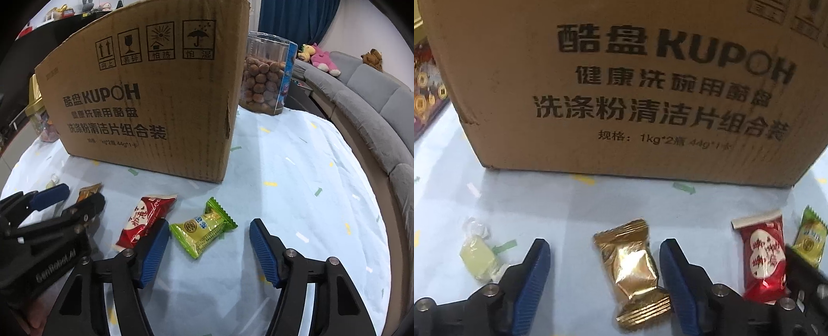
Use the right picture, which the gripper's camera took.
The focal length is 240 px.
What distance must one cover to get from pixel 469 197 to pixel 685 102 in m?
0.127

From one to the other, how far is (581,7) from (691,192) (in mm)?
109

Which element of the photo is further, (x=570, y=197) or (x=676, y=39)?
(x=570, y=197)

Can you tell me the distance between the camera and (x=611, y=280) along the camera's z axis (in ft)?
0.328

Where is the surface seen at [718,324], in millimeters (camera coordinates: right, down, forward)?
(31, 47, 59)

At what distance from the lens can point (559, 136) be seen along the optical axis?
0.345 feet

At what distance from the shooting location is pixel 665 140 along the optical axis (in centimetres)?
10.5

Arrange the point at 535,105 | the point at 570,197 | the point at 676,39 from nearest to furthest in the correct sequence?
the point at 676,39 → the point at 535,105 → the point at 570,197

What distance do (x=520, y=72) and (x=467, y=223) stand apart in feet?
0.291

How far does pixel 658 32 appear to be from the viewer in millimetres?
68

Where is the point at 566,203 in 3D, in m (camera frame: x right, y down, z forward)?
(-0.029, 0.019, 0.125)

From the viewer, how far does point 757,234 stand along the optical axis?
0.107 metres

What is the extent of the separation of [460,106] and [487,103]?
16mm

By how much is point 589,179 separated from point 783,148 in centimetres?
10.7

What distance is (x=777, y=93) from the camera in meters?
0.080

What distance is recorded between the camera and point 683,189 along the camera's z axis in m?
0.135

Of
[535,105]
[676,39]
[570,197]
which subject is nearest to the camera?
[676,39]

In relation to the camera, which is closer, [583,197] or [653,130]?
[653,130]

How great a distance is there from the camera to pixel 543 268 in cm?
9.4

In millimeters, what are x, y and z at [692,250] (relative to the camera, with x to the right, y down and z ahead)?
(36, 40, 111)

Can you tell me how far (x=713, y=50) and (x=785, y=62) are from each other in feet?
0.098

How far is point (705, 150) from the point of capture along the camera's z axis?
10.8cm

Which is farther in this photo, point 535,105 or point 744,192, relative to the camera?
point 744,192
